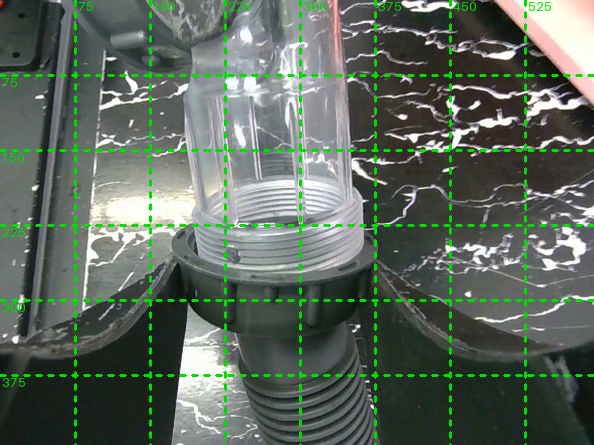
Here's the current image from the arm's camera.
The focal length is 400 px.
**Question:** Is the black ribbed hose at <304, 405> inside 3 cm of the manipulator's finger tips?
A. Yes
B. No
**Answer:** B

